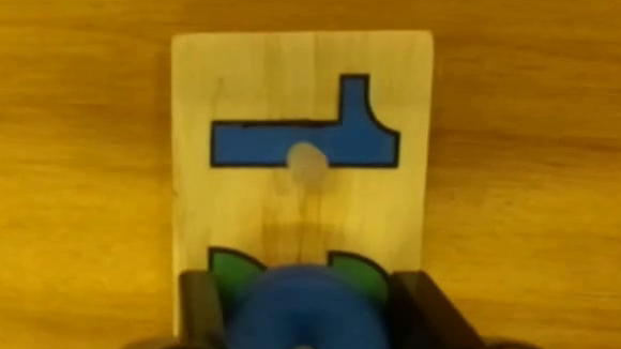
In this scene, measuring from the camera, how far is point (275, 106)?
173 mm

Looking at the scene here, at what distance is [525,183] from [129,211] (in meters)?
0.09

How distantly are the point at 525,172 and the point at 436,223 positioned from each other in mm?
22

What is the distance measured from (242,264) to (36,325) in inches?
2.08

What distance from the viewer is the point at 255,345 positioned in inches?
6.25

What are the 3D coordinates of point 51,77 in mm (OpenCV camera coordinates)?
(-57, -22, 170)

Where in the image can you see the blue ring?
[307, 303]

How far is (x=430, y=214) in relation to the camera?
18.7 cm

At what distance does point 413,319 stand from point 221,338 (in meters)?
0.04

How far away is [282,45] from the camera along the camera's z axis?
0.17 metres

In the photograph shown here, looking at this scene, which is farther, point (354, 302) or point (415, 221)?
point (415, 221)

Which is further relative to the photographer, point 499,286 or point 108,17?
point 499,286

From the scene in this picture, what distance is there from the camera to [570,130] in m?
0.19

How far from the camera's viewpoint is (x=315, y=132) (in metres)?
0.17

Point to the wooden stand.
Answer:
[239, 207]

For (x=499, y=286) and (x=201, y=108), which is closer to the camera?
(x=201, y=108)

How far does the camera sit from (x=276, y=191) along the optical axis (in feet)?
0.58

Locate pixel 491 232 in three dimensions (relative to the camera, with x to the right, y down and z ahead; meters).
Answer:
(0.041, 0.014, 0.189)

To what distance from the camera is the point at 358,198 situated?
179 millimetres
